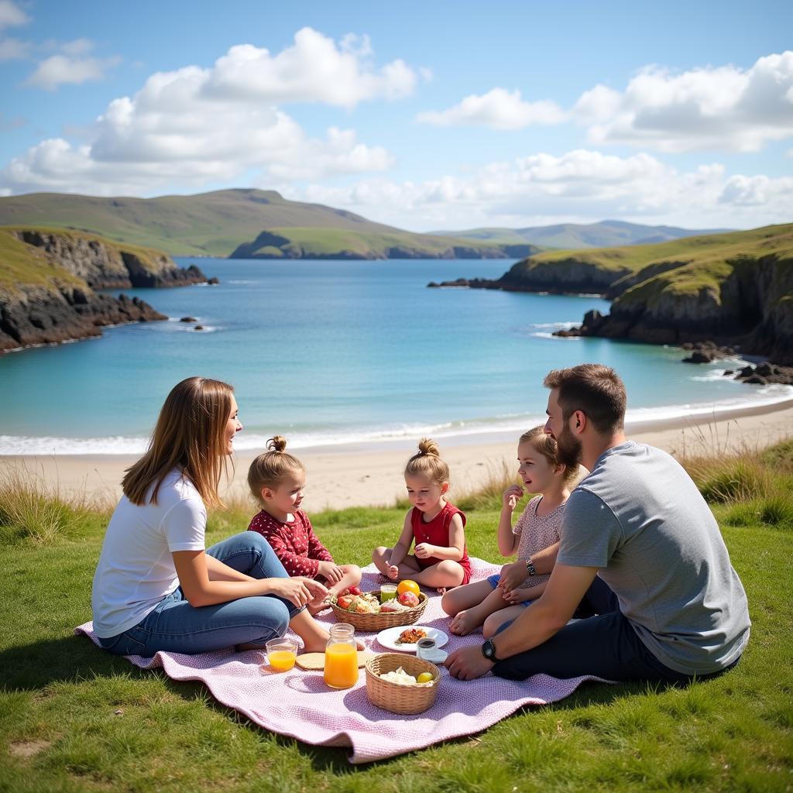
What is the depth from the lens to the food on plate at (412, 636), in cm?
503.1
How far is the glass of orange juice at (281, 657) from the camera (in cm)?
462.1
